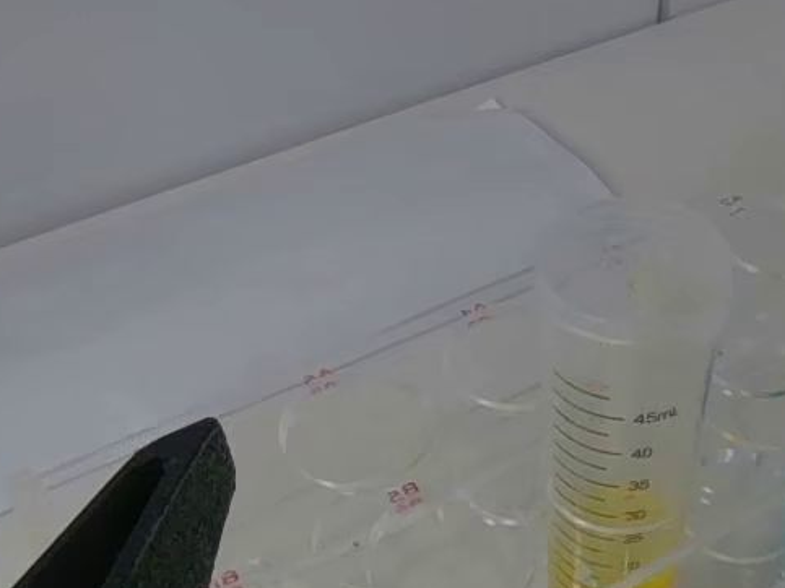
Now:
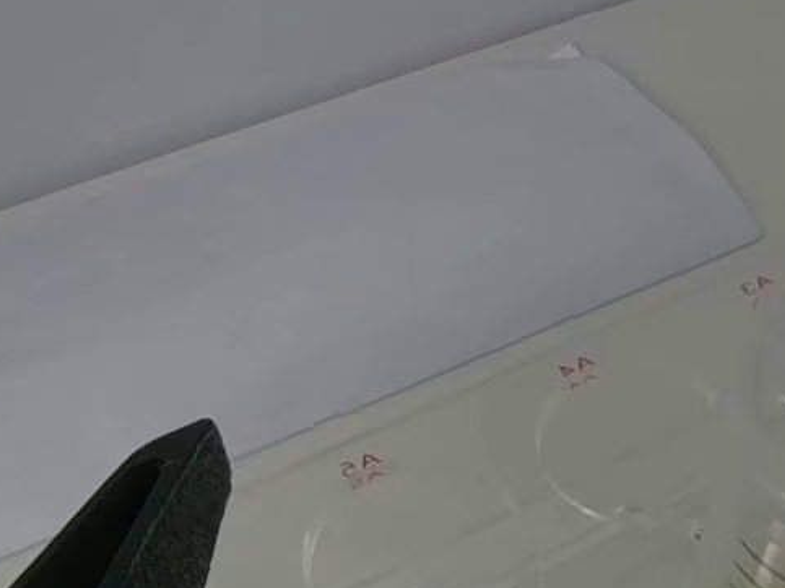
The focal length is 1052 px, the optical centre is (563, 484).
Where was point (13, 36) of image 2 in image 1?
[39, 95]
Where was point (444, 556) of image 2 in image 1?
[391, 484]
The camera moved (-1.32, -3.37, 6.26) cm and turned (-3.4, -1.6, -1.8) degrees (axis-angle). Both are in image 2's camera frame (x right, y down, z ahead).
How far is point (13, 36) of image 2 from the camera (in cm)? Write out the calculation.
In image 1: (39, 95)
Lens distortion: small
Without the rotation = (39, 95) rotated by (3.4, 1.6, 1.8) degrees = (76, 12)
Shift in x = 76 - 13 = 63 px
Pixels from centre = 76 - 563 = -487 px
Depth = (focal length * move right - pixels from centre * move ahead) / shift = (1052 * (-1.32) - (-487) * 6.26) / 63 = (-1388.64 - (-3048.62)) / 63 = 1659.98 / 63 = 26.3 cm
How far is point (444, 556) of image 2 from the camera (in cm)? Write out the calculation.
In image 1: (391, 484)
Lens distortion: small
Without the rotation = (391, 484) rotated by (3.4, 1.6, 1.8) degrees = (422, 417)
Shift in y = 417 - 556 = -139 px
Pixels from centre = 417 - 484 = -67 px
Depth = (focal length * move down - pixels from centre * move ahead) / shift = (1052 * (-3.37) - (-67) * 6.26) / (-139) = (-3545.24 - (-419.42)) / (-139) = -3125.82 / (-139) = 22.5 cm
